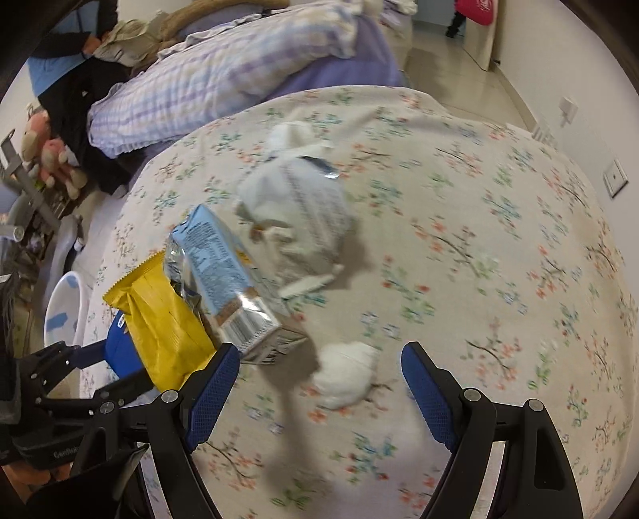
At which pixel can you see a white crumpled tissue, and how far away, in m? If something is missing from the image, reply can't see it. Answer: (x=345, y=373), 0.136 meters
